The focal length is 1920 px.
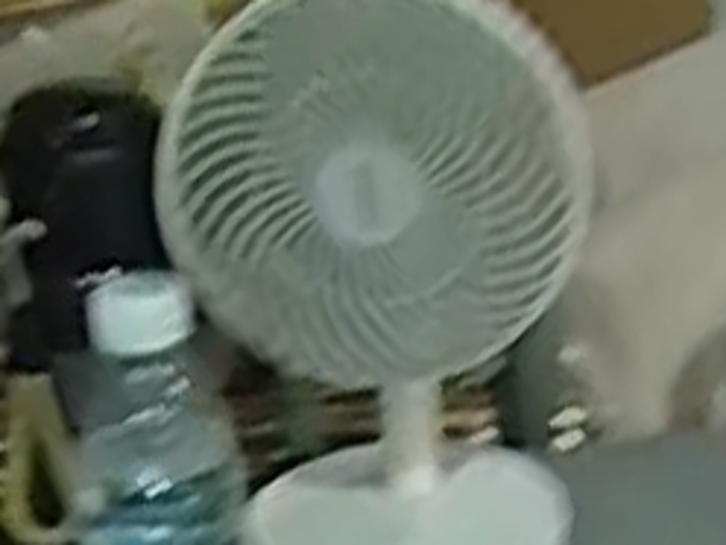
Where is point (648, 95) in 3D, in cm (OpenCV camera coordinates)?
(18.2, -11.3, 122.4)

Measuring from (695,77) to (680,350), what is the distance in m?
0.175

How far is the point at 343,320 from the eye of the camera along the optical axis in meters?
0.728

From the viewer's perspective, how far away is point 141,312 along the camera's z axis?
65.9 cm

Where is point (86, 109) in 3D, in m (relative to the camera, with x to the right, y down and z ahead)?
(-0.106, -0.062, 0.736)

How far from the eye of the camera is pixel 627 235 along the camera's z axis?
1.210 m

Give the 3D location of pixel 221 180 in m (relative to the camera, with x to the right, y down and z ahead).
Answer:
(-0.054, -0.035, 0.733)

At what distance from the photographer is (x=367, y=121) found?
27.95 inches

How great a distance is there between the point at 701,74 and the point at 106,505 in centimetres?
64.7

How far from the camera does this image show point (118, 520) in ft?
2.299

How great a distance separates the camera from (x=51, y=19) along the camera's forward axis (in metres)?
0.784

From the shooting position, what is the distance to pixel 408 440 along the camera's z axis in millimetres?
850

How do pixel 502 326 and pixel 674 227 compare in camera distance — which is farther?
pixel 674 227

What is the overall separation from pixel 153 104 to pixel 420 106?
0.358 feet

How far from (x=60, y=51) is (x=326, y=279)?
0.507 ft

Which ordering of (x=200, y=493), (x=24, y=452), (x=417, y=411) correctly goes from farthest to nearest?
(x=417, y=411) > (x=24, y=452) > (x=200, y=493)

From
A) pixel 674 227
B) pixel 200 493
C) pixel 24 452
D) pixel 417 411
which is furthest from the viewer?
pixel 674 227

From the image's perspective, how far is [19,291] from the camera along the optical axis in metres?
0.757

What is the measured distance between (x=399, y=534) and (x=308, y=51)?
22.0cm

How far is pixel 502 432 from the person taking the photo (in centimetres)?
95.0

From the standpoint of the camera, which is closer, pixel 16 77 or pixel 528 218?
pixel 528 218

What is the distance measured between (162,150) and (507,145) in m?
0.133

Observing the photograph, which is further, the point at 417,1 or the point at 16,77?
the point at 16,77
